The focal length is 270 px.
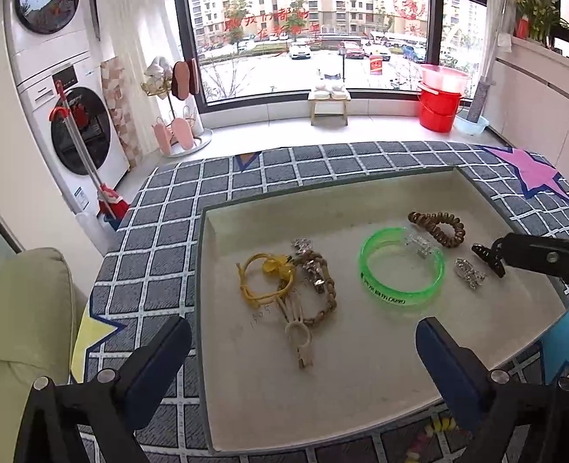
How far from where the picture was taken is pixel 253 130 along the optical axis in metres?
1.752

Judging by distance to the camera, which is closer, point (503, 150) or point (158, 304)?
point (158, 304)

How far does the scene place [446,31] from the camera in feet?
4.276

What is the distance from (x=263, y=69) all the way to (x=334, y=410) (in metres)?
1.986

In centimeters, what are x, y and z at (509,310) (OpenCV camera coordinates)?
(19.4, 6.7, 16.6)

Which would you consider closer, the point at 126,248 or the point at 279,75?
the point at 126,248

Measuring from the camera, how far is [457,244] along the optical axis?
0.219 metres

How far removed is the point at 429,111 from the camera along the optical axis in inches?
59.85

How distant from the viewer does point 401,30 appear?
1.396 metres

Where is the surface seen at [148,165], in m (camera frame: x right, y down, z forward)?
(-0.901, -0.433, 1.586)

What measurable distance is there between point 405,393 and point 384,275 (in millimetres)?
98

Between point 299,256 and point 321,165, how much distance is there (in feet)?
0.553

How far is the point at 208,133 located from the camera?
69.90 inches

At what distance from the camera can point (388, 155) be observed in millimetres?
349

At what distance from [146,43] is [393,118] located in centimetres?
180.8

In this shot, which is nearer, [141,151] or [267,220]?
[267,220]

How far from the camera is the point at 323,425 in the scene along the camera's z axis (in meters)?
0.136
